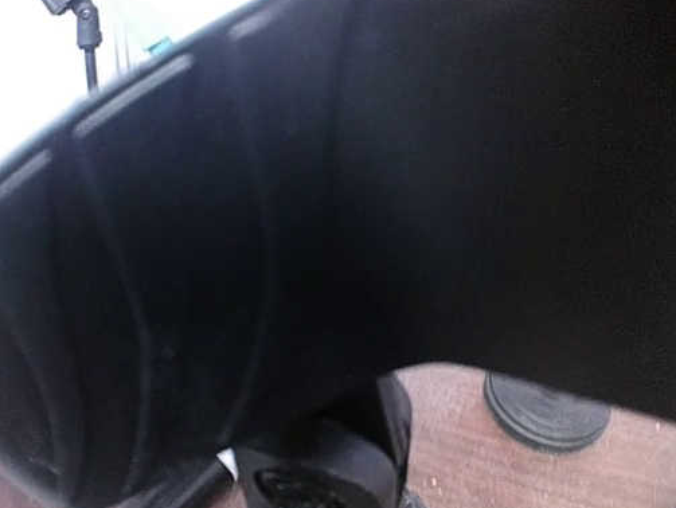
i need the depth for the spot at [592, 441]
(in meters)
0.290 meters.
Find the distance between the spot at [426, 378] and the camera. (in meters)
I'd estimate 0.357 meters.
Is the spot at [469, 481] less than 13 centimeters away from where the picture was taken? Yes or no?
No.
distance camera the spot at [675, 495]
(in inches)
The spot at [675, 495] sits about 9.6 inches away.
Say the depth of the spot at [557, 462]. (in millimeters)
Roughly 283 millimeters.
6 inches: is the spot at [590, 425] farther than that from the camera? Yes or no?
Yes.
